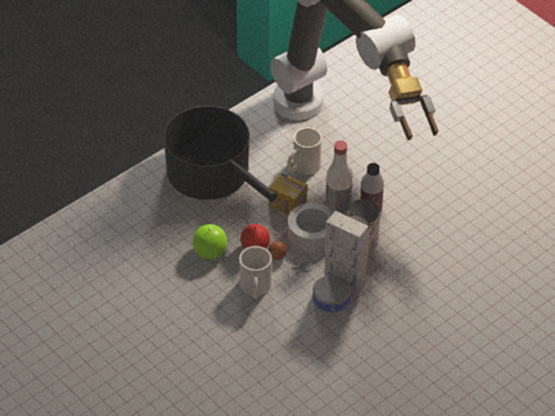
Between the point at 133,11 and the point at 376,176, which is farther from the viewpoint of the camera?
the point at 133,11

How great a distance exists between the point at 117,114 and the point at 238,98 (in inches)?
15.05

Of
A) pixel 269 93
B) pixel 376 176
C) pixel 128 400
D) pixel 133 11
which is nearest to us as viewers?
pixel 128 400

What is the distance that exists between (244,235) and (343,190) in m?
0.25

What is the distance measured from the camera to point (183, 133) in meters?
4.69

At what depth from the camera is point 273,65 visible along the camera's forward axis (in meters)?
4.73

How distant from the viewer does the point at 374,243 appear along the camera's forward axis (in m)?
4.50

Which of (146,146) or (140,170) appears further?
(146,146)

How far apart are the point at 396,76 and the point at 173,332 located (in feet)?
2.48

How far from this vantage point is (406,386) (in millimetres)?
4234

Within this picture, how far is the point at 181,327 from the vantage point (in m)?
4.34

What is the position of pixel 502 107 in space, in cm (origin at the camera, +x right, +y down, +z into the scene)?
(54.9, -24.4, 481.7)

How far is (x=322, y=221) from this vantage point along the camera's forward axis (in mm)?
4542

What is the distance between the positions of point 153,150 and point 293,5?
61.9 centimetres

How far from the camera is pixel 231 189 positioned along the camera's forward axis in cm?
460.3

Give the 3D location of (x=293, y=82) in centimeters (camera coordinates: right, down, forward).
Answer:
(3.8, -29.7, 468.4)

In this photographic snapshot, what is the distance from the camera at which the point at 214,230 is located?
444.2 centimetres
